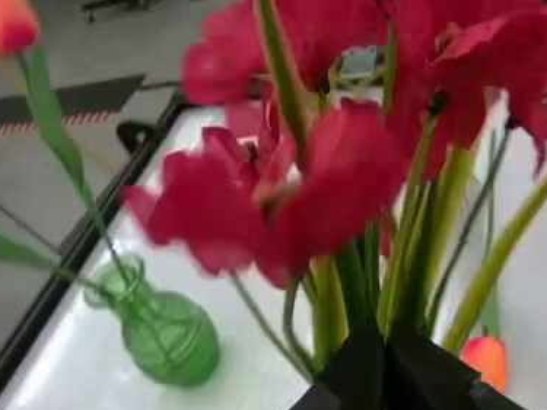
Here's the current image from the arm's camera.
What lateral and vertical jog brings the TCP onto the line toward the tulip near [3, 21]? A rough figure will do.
192 millimeters to the left, 94 millimeters up.
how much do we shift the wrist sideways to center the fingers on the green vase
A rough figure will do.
145 millimeters to the left.
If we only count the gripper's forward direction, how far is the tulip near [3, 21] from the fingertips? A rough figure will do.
Around 190 millimeters.
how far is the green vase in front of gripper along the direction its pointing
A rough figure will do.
Around 249 millimeters.
